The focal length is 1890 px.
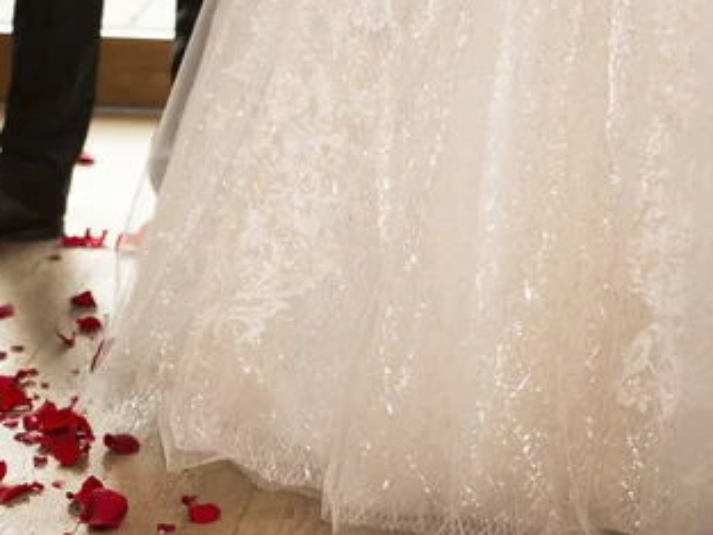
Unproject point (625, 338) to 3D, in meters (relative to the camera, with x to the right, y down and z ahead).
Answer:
(0.28, 0.07, 1.95)

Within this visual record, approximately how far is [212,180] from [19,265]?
2.31 feet

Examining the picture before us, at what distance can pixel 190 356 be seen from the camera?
6.94ft

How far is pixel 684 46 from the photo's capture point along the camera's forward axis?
6.38 feet

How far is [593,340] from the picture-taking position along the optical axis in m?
1.97

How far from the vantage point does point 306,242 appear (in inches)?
81.0

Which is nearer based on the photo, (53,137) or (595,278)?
(595,278)

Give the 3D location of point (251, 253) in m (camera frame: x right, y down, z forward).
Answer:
(-0.12, -0.02, 2.08)

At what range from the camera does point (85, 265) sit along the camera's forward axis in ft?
9.04

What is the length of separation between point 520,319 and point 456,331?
0.22 feet

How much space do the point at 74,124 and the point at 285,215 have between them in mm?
854

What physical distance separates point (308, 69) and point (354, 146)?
4.0 inches

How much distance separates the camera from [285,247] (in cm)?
206

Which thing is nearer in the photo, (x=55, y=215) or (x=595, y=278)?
(x=595, y=278)

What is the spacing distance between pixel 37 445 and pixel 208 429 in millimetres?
243

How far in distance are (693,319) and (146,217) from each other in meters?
0.78

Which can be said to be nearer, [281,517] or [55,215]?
[281,517]

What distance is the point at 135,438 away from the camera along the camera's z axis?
2.23 metres

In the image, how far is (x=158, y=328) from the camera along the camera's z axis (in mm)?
2207

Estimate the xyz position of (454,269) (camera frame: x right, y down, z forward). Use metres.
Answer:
(0.10, 0.00, 1.97)

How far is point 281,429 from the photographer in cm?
209
